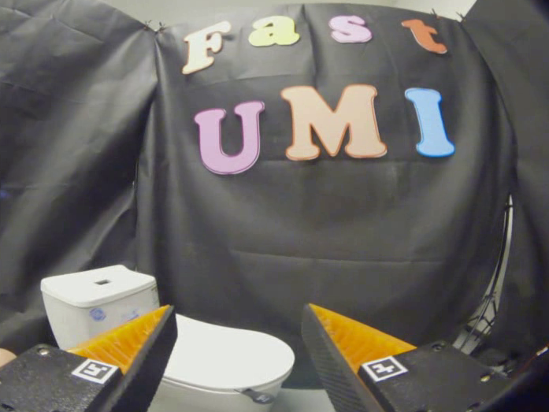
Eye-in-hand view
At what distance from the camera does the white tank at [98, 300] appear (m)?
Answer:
Roughly 0.451 meters.
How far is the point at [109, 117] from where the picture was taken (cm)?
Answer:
I'd say 74.3 centimeters.
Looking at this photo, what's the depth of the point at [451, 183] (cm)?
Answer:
About 70.3 centimeters from the camera.
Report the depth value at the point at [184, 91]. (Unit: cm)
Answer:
Its depth is about 94.0 centimeters.
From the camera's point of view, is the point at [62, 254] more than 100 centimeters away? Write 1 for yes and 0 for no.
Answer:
0
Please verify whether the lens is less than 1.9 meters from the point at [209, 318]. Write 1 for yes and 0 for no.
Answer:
1
